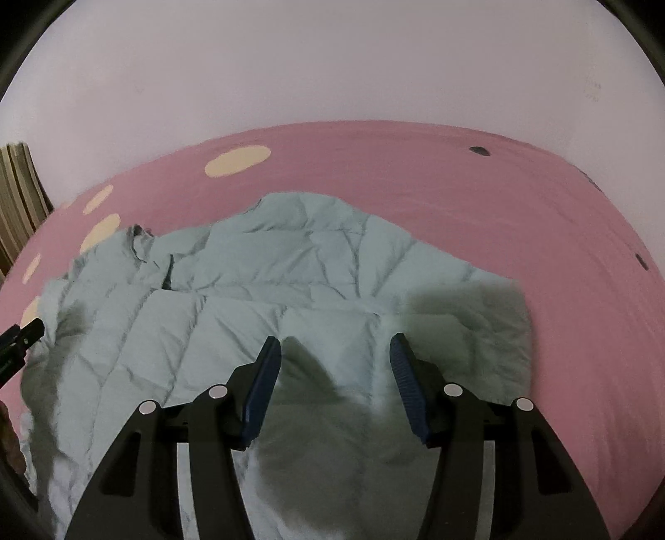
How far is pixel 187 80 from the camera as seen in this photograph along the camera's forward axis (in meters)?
0.351

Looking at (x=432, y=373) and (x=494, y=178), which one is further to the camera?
(x=494, y=178)

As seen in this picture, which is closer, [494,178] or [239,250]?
[239,250]

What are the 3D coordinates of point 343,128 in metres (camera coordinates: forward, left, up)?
(0.398, -0.012, 0.263)

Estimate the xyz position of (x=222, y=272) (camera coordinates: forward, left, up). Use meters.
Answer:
(0.177, 0.084, 0.004)

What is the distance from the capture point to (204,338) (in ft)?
0.455

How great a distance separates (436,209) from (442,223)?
0.022 m

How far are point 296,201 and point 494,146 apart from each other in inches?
15.54

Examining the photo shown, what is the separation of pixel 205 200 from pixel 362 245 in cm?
23.0

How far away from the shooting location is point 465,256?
19.8 centimetres

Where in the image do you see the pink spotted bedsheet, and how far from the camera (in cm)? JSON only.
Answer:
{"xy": [457, 187], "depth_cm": 26.5}

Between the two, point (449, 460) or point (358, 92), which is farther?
point (358, 92)

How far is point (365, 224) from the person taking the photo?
196 millimetres

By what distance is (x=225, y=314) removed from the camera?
148 millimetres

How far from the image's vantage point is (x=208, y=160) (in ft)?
1.228

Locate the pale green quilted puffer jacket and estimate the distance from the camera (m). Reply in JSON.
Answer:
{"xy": [258, 316], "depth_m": 0.143}

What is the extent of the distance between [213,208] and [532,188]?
42.8 cm

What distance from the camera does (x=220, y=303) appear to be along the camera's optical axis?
153 millimetres

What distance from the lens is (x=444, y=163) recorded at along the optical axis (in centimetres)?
30.5
